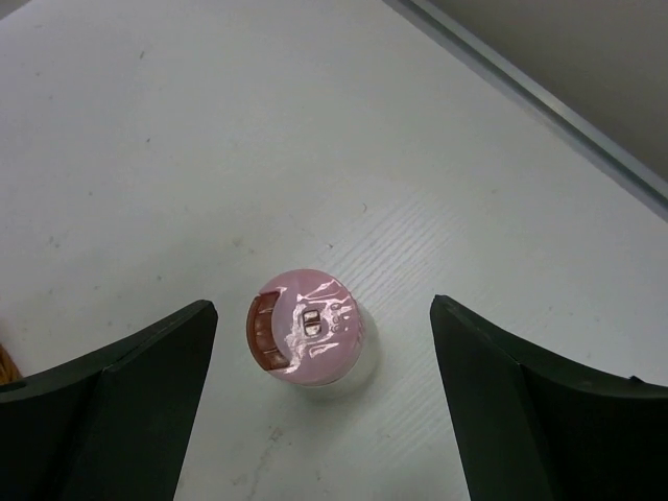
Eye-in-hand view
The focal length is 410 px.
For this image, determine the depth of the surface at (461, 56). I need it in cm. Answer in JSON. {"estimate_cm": 32.7}
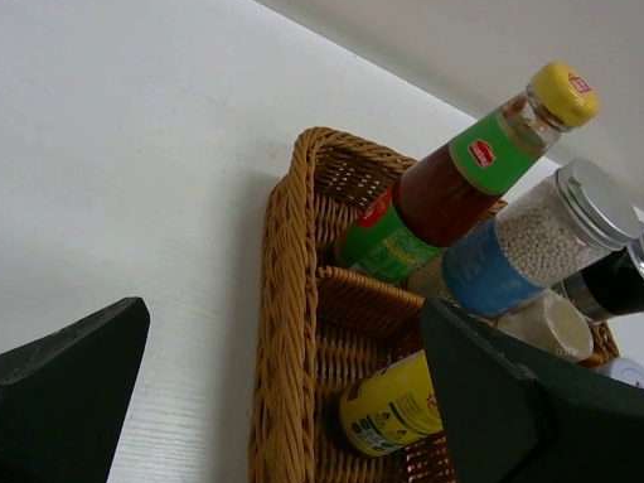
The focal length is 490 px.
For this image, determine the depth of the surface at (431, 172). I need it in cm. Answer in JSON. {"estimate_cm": 27.8}
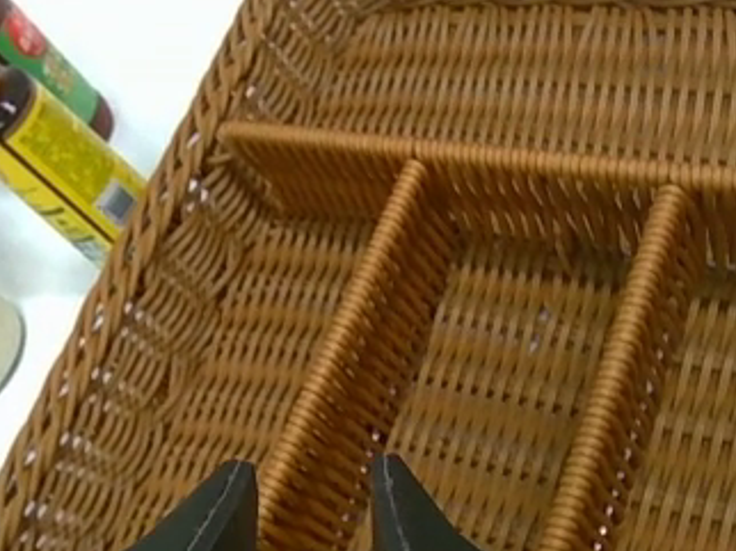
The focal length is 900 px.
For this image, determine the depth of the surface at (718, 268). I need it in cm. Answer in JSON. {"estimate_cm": 28.9}
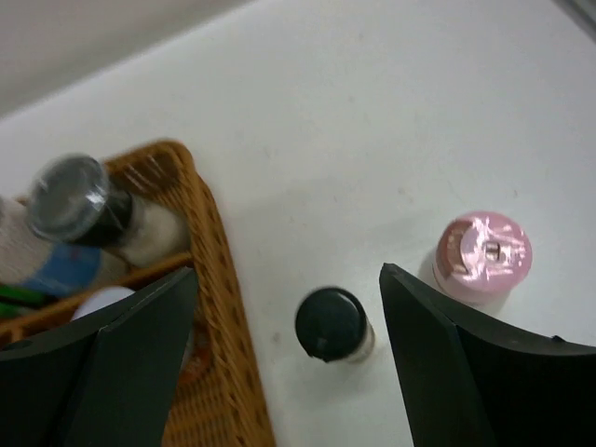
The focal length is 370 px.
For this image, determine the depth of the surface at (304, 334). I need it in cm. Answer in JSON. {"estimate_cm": 20.3}
